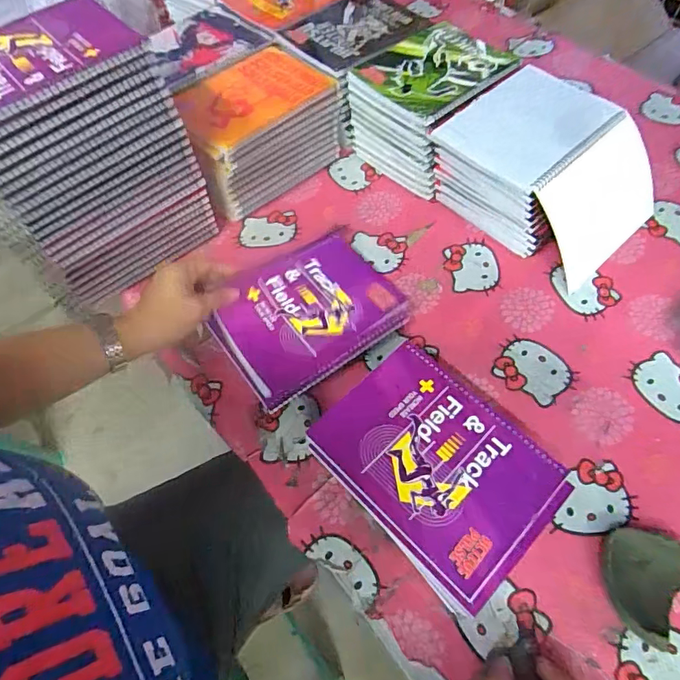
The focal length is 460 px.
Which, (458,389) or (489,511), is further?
(458,389)

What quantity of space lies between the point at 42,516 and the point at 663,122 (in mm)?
926

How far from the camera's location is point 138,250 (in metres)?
0.598

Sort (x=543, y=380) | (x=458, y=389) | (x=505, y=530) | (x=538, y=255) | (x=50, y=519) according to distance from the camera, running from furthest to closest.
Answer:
(x=538, y=255) → (x=543, y=380) → (x=458, y=389) → (x=505, y=530) → (x=50, y=519)

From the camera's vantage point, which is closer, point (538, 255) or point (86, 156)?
point (86, 156)

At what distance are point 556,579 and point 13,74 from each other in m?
0.693

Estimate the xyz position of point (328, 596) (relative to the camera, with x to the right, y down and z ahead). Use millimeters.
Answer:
(-25, 584, 1037)

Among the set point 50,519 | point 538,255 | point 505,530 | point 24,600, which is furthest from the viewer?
point 538,255

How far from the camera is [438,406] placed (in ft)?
1.480

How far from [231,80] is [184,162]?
0.597 feet

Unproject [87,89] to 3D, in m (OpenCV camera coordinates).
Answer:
(-0.241, -0.239, 0.445)

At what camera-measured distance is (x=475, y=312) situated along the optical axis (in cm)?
57.8

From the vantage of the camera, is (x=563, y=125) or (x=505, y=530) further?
(x=563, y=125)

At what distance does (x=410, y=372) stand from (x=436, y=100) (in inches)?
15.13

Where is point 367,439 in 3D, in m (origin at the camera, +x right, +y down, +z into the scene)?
(0.026, 0.095, 0.436)

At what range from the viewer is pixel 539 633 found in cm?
39.9

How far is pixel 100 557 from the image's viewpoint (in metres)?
0.249

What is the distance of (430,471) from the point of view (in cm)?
42.0

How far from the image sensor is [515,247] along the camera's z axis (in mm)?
606

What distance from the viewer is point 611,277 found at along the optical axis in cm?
58.2

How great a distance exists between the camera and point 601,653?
0.390 metres

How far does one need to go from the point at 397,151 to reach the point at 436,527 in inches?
19.73

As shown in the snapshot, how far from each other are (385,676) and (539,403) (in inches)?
30.36
